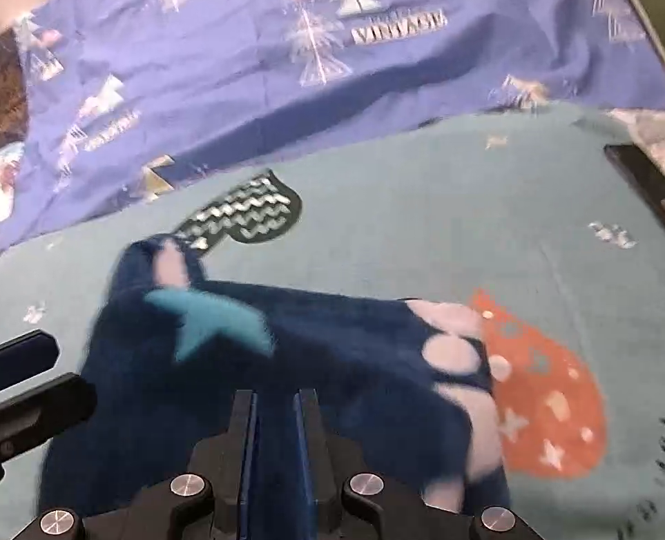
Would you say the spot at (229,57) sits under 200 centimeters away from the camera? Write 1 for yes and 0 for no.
1
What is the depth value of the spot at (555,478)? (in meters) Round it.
0.18 meters
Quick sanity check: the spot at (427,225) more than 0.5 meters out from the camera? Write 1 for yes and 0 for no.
0
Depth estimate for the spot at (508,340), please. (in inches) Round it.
9 inches
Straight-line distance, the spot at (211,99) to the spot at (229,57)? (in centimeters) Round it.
10 centimeters
